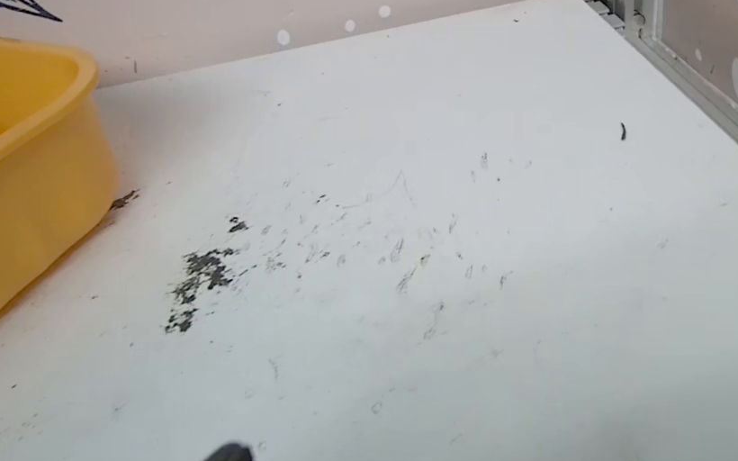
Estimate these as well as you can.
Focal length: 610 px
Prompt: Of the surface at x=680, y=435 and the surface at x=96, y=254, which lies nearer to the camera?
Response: the surface at x=680, y=435

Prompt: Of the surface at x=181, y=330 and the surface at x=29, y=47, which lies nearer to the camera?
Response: the surface at x=181, y=330

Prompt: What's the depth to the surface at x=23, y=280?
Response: 0.328m

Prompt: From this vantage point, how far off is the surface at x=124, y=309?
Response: 0.322m

